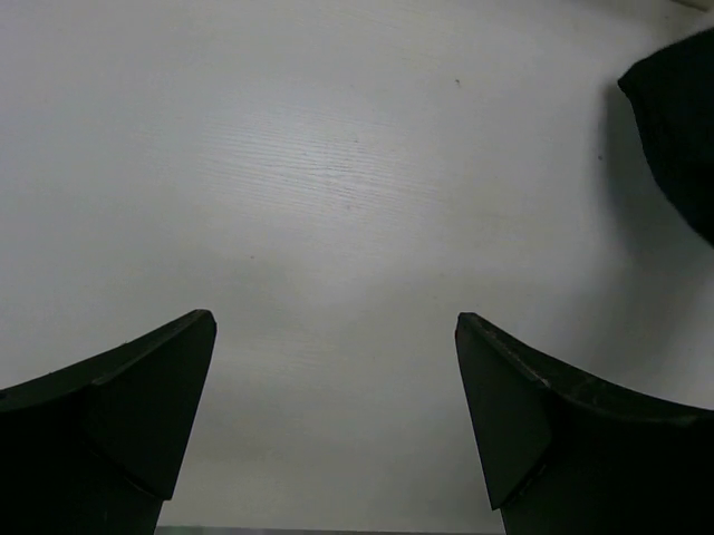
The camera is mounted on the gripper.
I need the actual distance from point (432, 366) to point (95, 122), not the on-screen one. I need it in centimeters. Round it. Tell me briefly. Roughly 44 cm in a straight line.
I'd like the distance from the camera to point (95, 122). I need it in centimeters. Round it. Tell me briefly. Looks like 43 cm.
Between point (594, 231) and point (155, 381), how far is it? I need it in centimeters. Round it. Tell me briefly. roughly 56 cm
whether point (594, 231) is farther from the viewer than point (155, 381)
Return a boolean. true
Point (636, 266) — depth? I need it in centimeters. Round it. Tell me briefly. 55 cm, roughly.
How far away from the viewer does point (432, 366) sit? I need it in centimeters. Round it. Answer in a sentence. I'd say 51 cm.
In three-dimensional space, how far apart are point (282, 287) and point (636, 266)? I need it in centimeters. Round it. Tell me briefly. About 45 cm.
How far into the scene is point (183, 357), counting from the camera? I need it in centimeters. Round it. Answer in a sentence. It's about 13 cm away.
